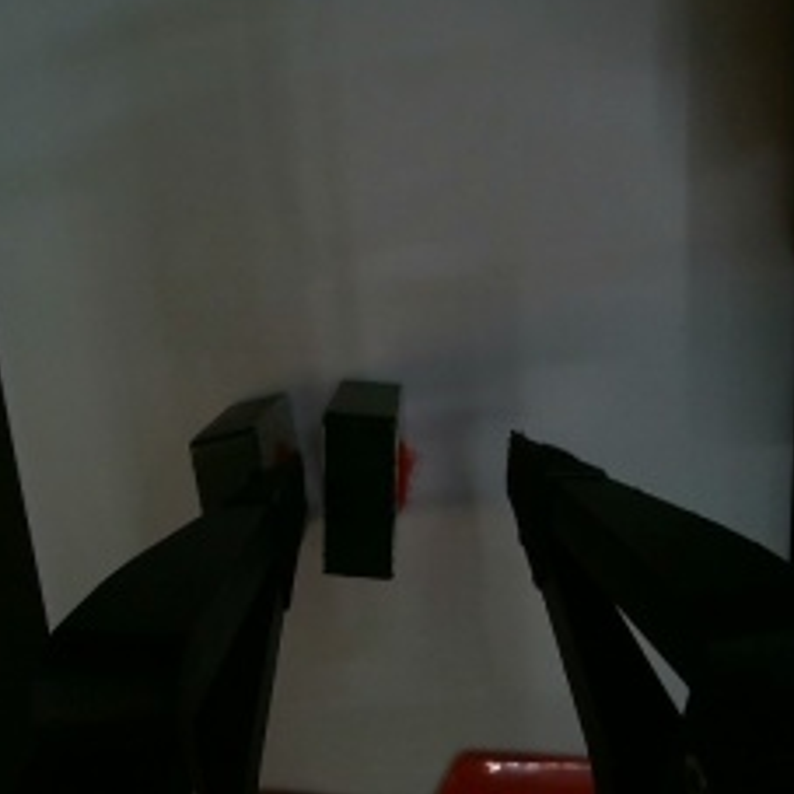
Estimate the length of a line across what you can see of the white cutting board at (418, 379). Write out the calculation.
Actual size ≈ 26.8 cm
Edge pixels: (5, 379), (792, 379)
Size in the image = 792 - 5 = 787 px
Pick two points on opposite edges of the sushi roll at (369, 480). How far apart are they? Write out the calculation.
Actual size ≈ 2.0 cm
Edge pixels: (328, 479), (398, 481)
Size in the image = √((398 - 328)² + (481 - 479)²) = 70 px
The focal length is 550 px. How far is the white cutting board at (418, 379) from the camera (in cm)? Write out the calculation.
Depth = focal length · actual size / size in the image = 550 · 26.8 / 787 = 18.7 cm
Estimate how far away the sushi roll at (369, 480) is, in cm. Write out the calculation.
Depth = focal length · actual size / size in the image = 550 · 2.0 / 70 = 15.7 cm
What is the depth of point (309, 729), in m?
0.212
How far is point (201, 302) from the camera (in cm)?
18.5
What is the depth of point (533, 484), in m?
0.126
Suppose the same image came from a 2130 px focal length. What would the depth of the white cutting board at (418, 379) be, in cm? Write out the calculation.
Depth = focal length · actual size / size in the image = 2130 · 26.8 / 787 = 72.5 cm
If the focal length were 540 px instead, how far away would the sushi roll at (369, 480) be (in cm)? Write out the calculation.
Depth = focal length · actual size / size in the image = 540 · 2.0 / 70 = 15.4 cm
